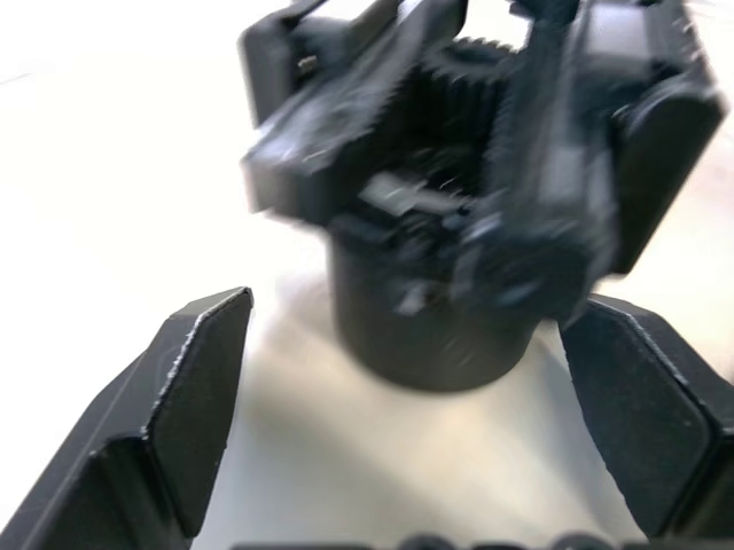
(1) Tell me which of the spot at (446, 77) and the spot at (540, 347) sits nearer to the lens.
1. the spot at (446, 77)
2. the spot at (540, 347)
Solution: 1
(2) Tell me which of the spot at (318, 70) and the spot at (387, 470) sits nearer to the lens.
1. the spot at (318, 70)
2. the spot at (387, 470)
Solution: 1
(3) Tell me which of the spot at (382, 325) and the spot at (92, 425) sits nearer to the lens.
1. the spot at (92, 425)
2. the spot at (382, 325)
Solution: 1
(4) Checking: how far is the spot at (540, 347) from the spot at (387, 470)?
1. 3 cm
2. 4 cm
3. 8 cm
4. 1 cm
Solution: 2
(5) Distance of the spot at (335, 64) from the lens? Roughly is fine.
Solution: 7 cm.
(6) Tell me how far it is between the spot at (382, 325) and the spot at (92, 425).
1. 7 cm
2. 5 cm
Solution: 2
